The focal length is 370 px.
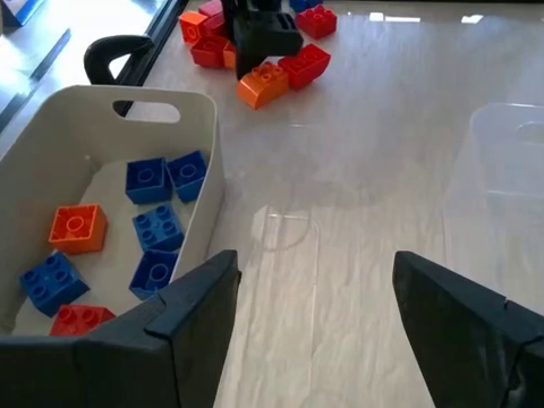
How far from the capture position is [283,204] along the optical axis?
0.311 metres

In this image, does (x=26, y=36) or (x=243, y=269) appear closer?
(x=243, y=269)

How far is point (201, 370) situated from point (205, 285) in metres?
0.017

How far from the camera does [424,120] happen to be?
357 millimetres

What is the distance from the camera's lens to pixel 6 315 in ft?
0.827

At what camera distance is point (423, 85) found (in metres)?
0.386

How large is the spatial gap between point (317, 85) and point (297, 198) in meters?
0.150

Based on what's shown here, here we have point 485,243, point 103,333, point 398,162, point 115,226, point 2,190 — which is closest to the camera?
point 103,333

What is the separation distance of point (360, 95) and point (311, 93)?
2.04 inches

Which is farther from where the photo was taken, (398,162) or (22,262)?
(398,162)

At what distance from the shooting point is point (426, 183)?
314mm

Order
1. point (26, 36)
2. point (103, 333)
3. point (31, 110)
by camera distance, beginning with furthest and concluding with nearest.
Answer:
point (26, 36)
point (31, 110)
point (103, 333)

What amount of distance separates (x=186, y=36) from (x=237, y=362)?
0.381 metres

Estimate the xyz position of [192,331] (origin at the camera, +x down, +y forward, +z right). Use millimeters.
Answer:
(24, 69, -15)

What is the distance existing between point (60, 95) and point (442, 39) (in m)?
0.408

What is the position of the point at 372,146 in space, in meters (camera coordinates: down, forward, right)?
(-0.053, 0.342, 0.093)

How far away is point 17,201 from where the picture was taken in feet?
0.850

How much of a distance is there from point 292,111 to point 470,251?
209mm

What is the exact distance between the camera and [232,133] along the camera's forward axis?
0.363m

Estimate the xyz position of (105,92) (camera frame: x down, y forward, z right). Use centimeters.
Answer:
(-8.7, 28.7, -13.0)

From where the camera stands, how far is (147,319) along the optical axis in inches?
2.62

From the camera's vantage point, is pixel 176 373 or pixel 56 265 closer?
pixel 176 373

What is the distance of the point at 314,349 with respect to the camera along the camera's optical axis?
243 millimetres
